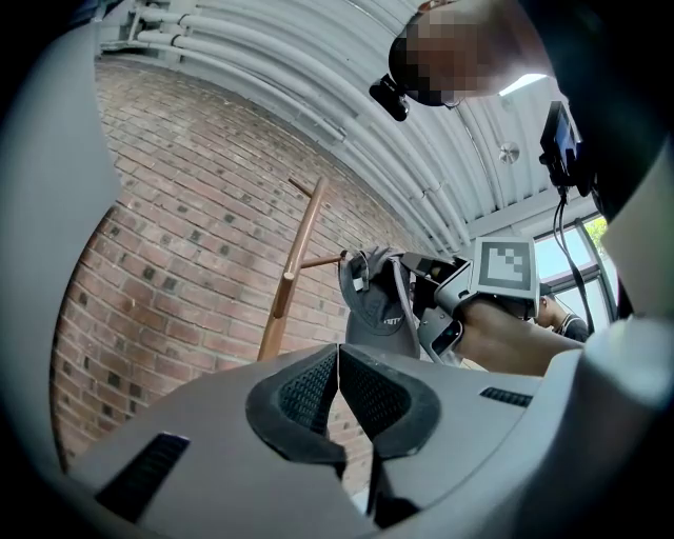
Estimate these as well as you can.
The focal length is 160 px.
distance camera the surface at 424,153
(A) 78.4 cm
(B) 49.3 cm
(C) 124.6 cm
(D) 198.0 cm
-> C
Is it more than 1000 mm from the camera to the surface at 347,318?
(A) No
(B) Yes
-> A
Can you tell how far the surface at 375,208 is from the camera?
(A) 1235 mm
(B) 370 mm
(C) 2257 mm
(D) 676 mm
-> A
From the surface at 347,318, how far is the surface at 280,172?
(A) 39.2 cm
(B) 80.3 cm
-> B
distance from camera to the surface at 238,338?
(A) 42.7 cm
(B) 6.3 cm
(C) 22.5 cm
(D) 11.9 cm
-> A
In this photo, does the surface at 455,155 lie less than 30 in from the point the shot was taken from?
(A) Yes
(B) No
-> B
